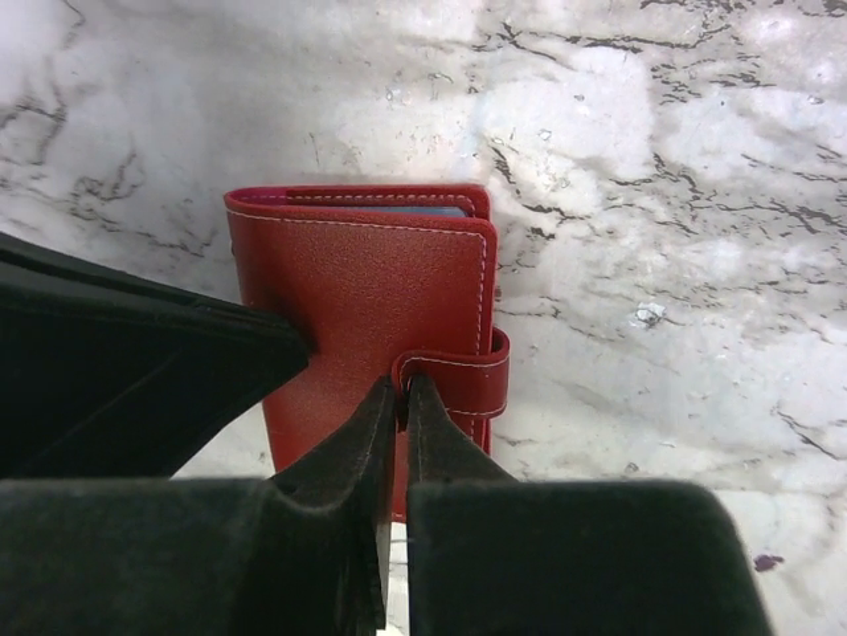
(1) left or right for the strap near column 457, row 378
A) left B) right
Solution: B
